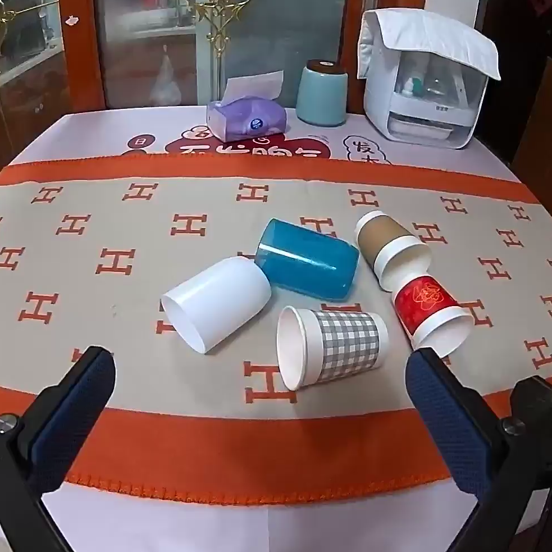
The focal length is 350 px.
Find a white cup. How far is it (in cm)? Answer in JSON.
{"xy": [228, 293], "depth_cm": 30.8}
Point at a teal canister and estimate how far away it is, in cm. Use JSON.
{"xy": [324, 81], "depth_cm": 63.9}
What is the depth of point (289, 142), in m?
0.64
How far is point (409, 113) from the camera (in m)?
0.62
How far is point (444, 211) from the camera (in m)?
0.51
